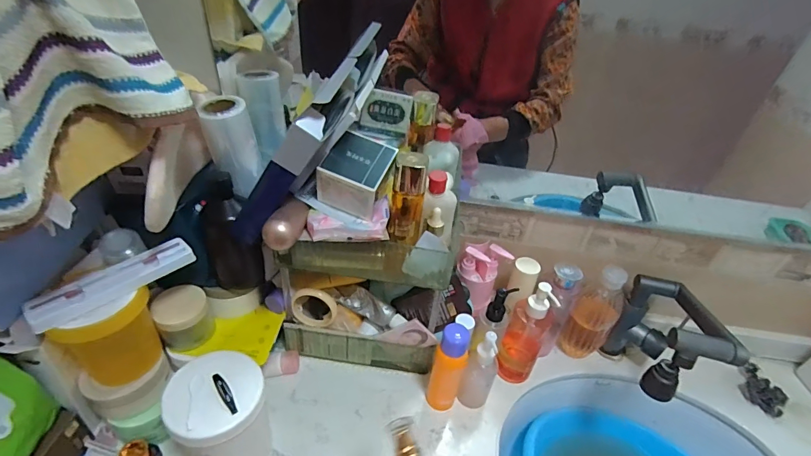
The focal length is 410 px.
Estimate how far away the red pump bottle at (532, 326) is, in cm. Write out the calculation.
Opposite edges: (547, 282), (505, 381)
Actual span ≈ 16.5 cm
Span in pixels = √((547 − 505)² + (381 − 282)²) = 108 px
Depth = focal length × actual span / span in pixels = 410 × 16.5 / 108 = 62.6 cm
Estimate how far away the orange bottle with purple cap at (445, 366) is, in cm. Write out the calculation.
Opposite edges: (460, 324), (438, 411)
Actual span ≈ 12.9 cm
Span in pixels = √((460 − 438)² + (411 − 324)²) = 90 px
Depth = focal length × actual span / span in pixels = 410 × 12.9 / 90 = 58.8 cm
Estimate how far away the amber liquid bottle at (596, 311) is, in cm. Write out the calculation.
Opposite edges: (621, 268), (568, 356)
Actual span ≈ 17.2 cm
Span in pixels = √((621 − 568)² + (356 − 268)²) = 103 px
Depth = focal length × actual span / span in pixels = 410 × 17.2 / 103 = 68.5 cm
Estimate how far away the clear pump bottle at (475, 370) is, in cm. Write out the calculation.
Opposite edges: (494, 332), (468, 408)
Actual span ≈ 11.8 cm
Span in pixels = √((494 − 468)² + (408 − 332)²) = 80 px
Depth = focal length × actual span / span in pixels = 410 × 11.8 / 80 = 60.5 cm
